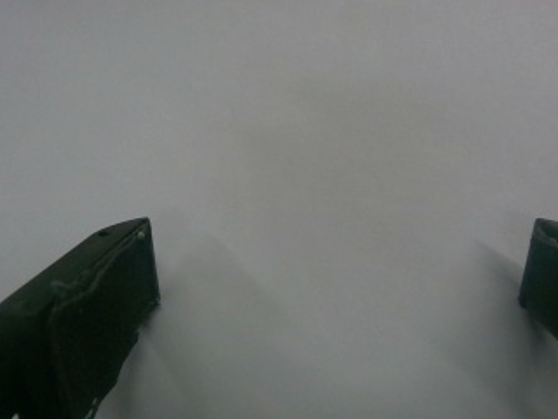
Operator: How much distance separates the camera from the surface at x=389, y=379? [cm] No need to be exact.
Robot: ~10 centimeters
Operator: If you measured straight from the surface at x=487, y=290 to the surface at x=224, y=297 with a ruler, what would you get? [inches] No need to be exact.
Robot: ~3 inches
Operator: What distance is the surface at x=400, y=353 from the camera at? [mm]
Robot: ~101 millimeters
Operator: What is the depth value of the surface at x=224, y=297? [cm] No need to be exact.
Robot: ~11 centimeters
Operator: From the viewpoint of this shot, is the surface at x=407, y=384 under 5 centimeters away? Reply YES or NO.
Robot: NO
